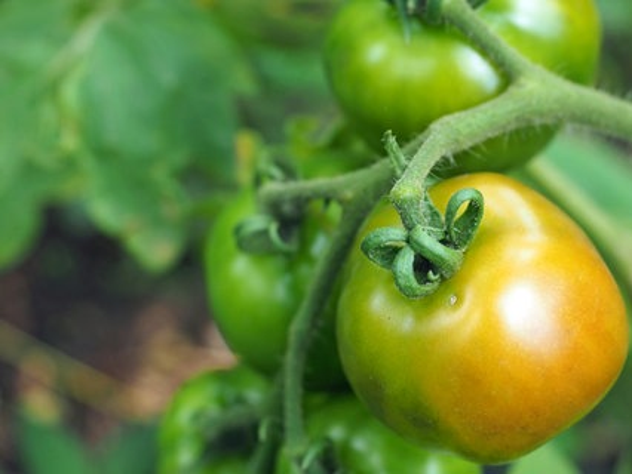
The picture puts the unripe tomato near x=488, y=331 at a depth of 0.340 metres.
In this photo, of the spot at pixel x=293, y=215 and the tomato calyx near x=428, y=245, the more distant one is the spot at pixel x=293, y=215.
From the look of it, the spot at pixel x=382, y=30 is 0.402 metres from the camera.
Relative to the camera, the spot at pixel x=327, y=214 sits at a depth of 0.426 metres.
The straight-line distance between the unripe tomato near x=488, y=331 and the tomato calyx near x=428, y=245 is 0.024 metres.
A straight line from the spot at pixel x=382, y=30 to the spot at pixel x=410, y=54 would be 0.010 metres long.
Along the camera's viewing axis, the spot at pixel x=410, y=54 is 0.399 metres out.
